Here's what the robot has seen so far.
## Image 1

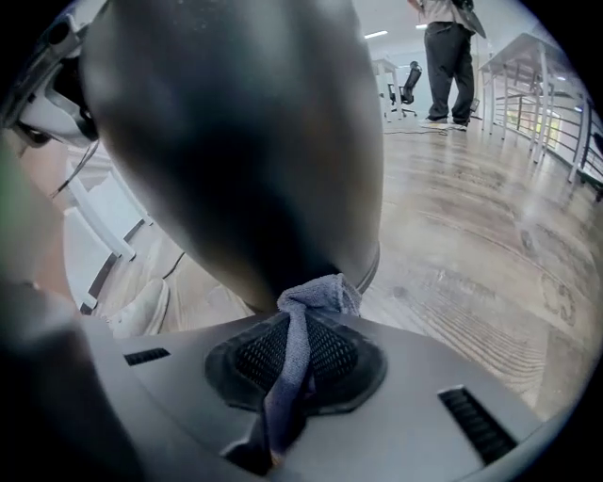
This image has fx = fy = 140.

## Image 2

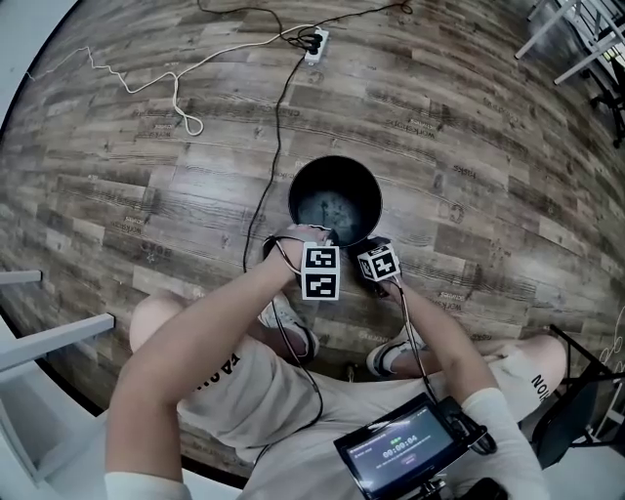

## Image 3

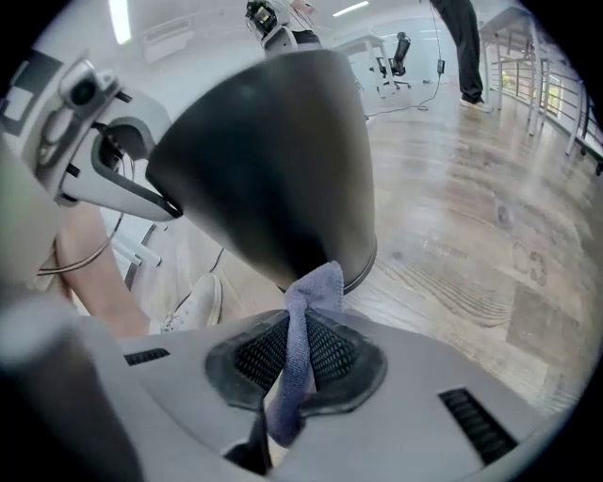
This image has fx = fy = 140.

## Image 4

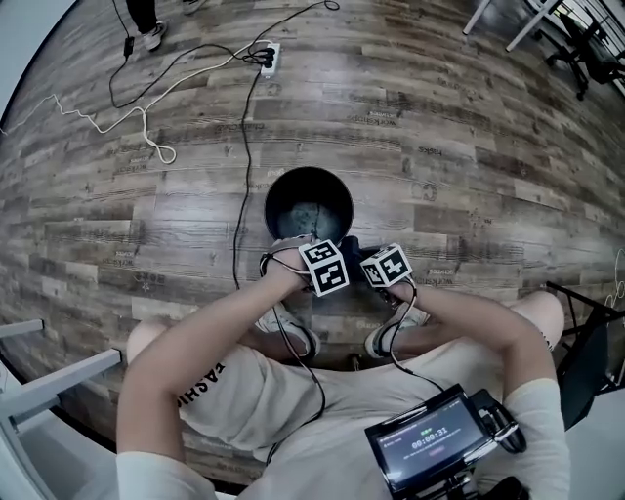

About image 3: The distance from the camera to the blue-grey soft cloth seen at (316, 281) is 11.5 cm.
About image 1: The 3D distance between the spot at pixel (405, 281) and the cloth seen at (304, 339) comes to 12.1 cm.
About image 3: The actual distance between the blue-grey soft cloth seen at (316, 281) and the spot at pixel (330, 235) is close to 4.0 cm.
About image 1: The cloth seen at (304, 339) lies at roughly 9.5 cm from the camera.
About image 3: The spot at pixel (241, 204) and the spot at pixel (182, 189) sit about 4.0 cm from each other.
